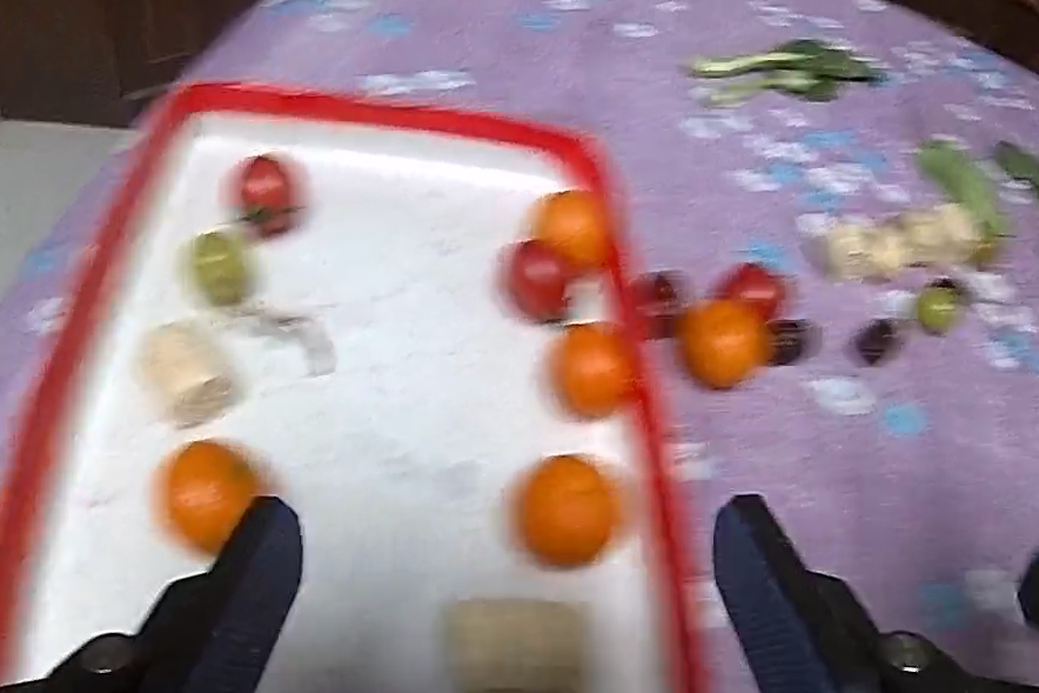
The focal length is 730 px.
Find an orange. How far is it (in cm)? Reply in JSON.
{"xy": [571, 511], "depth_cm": 21.2}
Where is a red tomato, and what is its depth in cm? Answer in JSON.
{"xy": [538, 277], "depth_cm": 27.8}
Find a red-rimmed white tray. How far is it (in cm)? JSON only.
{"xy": [395, 458], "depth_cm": 23.9}
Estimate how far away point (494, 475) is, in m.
0.24
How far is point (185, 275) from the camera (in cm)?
26.9
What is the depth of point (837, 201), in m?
0.40
